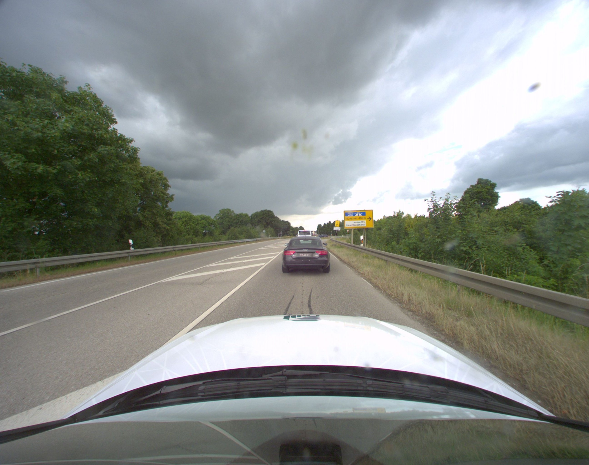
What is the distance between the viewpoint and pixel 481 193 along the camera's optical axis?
896 inches

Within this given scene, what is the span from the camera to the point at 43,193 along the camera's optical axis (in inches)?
386

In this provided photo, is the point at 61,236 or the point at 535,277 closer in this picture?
the point at 535,277

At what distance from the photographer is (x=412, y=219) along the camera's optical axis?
29.9 metres

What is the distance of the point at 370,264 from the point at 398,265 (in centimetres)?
101

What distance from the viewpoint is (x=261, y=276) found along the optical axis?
25.5 ft

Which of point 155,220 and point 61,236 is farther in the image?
point 155,220

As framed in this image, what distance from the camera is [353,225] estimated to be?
18.3 m

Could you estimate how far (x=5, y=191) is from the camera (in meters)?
10.2

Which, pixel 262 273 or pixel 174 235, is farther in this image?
pixel 174 235

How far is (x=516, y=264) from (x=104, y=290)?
10837mm

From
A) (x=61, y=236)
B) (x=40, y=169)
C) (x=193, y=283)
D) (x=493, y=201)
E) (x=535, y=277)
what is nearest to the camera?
(x=535, y=277)

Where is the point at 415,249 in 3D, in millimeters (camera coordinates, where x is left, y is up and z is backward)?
(-5275, -814, -9919)

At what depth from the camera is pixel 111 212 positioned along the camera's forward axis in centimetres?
1271

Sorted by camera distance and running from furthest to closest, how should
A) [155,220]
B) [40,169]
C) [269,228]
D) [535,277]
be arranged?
1. [269,228]
2. [155,220]
3. [40,169]
4. [535,277]

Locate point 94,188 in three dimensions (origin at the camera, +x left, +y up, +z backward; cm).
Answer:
(1080, 223, -1169)

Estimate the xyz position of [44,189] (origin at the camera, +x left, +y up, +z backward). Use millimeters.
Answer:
(10847, 1766, -9405)

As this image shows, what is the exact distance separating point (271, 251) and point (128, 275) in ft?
38.3

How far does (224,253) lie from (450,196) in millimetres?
15435

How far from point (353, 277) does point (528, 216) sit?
15886mm

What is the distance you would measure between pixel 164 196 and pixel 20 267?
13794mm

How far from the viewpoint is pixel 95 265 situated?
10.1 m

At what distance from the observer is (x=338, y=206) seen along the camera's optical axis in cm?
1847
